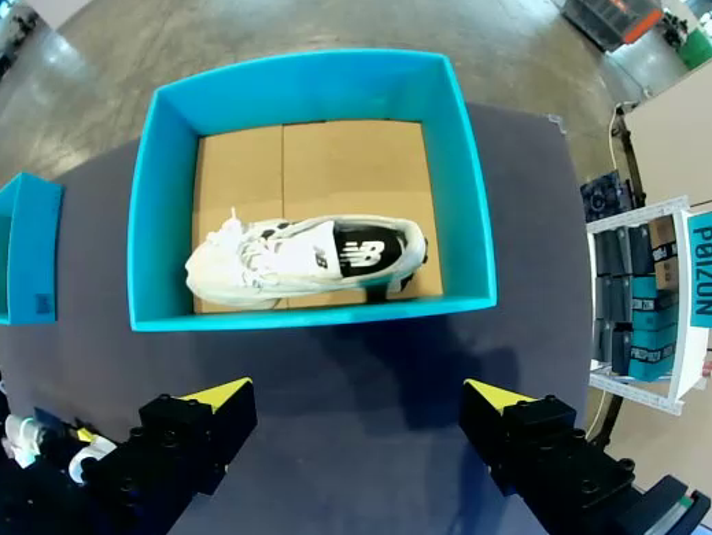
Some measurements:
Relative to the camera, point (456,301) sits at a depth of 25.1cm.
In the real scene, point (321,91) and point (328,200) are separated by 15.4cm, point to point.
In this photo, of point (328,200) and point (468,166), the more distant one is point (328,200).
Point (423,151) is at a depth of 40.1cm.
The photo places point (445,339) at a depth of 38.4cm.
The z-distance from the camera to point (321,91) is 33.0cm.
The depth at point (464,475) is 36.5cm.
